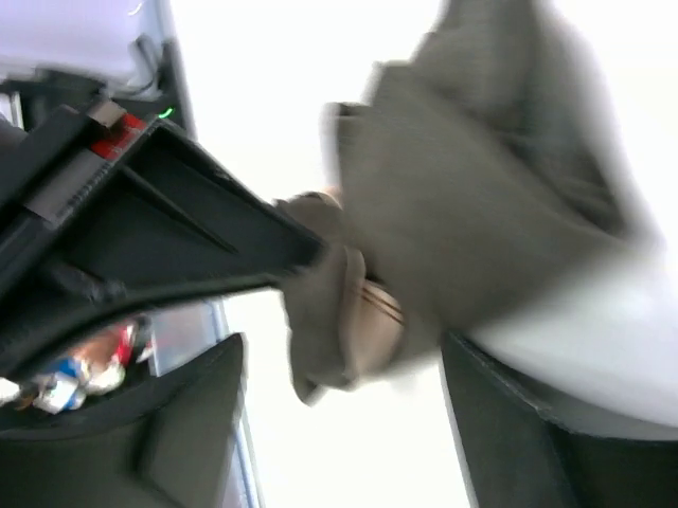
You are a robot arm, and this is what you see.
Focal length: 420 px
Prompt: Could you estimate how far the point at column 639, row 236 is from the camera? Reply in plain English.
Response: 9.5 cm, roughly.

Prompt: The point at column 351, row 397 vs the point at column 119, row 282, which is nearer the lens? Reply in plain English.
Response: The point at column 119, row 282 is closer to the camera.

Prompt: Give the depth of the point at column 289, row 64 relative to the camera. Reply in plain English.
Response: 23.9 cm.

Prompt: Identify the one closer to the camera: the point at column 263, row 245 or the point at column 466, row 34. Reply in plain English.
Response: The point at column 466, row 34 sits closer.

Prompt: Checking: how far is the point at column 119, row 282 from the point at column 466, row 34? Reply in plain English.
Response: My estimate is 13.5 cm.

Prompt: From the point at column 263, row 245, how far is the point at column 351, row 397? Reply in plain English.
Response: Roughly 10.1 cm.

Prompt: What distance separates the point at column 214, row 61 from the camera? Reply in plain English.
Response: About 35.2 cm.

